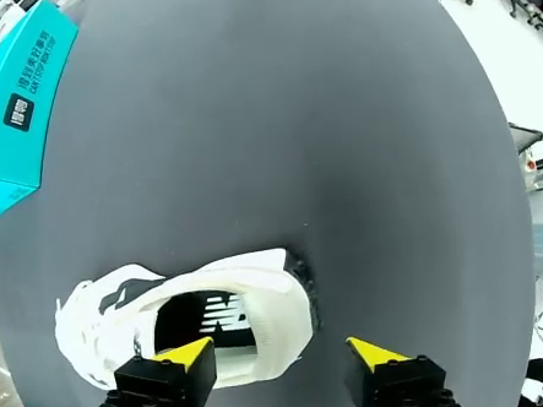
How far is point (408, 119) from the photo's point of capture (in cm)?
23.6

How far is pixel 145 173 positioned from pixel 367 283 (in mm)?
250

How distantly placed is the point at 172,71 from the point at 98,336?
291 mm

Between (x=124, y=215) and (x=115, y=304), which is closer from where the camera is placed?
(x=115, y=304)

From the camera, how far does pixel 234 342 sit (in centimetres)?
18.3

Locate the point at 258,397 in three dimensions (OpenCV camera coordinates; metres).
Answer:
(-0.016, 0.193, 0.207)

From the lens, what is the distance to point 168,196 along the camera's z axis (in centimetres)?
24.7

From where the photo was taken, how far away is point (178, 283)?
148 millimetres

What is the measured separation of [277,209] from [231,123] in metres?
0.10

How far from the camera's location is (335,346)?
0.21 meters

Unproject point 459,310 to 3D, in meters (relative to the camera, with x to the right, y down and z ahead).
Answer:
(0.196, 0.104, 0.200)

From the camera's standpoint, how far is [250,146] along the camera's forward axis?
9.70 inches

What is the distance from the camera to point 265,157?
0.24 meters

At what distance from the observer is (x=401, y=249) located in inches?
8.55

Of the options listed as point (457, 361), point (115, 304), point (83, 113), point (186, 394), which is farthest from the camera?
point (83, 113)

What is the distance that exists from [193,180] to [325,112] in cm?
14.6

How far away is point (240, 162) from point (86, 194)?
0.658ft

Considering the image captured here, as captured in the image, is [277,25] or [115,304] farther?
[277,25]

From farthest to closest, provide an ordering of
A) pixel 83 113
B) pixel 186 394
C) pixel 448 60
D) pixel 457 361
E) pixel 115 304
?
pixel 83 113, pixel 448 60, pixel 457 361, pixel 115 304, pixel 186 394

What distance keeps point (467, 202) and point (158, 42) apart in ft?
1.41

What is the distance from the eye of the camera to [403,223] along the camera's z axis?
22.1cm

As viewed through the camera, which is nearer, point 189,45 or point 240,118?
point 240,118

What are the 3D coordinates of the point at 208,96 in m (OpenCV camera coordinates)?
(-0.068, -0.119, 0.261)
